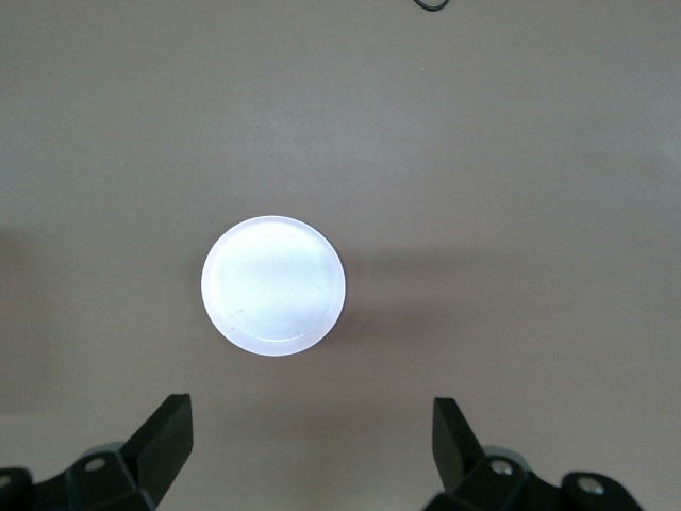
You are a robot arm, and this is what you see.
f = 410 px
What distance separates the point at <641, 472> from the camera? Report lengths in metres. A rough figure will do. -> Looking through the camera, the point at <641, 472> is about 0.58 metres away.
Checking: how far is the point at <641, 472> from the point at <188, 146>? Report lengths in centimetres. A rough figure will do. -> A straight line from the point at <641, 472> to the point at <188, 146> would be 77 centimetres long.
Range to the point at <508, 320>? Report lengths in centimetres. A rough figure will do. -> The range from the camera to the point at <508, 320> is 55 centimetres.
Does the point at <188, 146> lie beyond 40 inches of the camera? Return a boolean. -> False
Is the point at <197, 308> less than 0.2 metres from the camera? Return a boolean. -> False
